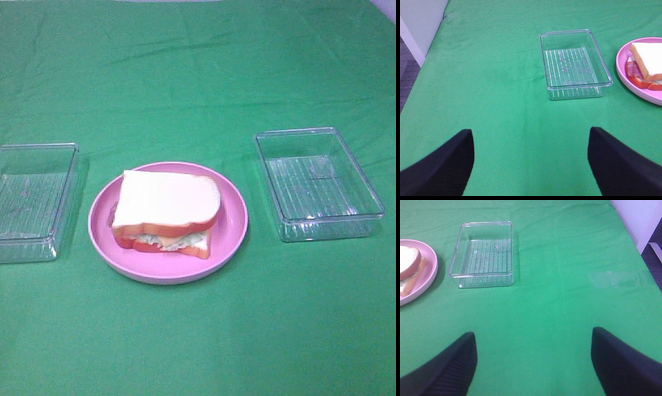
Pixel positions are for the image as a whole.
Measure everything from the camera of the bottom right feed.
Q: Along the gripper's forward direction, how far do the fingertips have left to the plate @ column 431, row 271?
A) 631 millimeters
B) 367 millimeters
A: B) 367 millimeters
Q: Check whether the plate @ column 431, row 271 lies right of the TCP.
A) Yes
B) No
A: B) No
